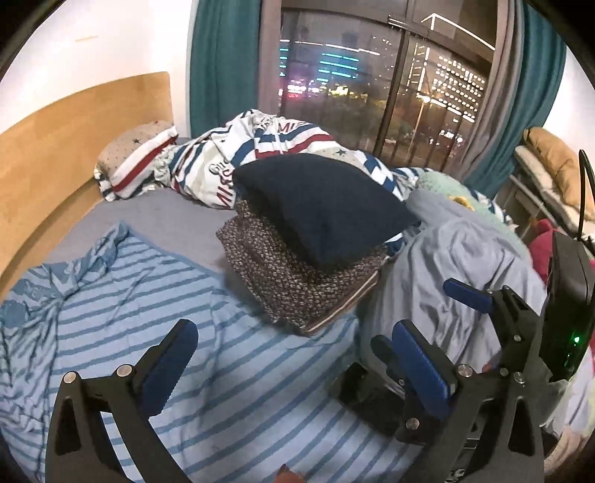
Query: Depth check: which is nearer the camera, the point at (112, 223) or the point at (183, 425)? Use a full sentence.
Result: Comparing how far the point at (112, 223) and the point at (183, 425) are from the camera, the nearer is the point at (183, 425).
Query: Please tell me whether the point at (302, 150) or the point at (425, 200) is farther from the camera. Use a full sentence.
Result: Between the point at (302, 150) and the point at (425, 200), the object deeper in the scene is the point at (302, 150).
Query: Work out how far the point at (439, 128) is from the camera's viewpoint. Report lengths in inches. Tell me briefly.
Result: The point at (439, 128) is at a depth of 41.8 inches.
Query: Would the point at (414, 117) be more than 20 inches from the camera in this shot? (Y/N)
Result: Y
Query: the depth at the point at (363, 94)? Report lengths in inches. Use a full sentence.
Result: Measured from the camera, the point at (363, 94) is 41.8 inches away.
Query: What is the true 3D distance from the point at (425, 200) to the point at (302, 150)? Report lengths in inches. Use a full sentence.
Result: The vector from the point at (425, 200) to the point at (302, 150) has a length of 15.0 inches.
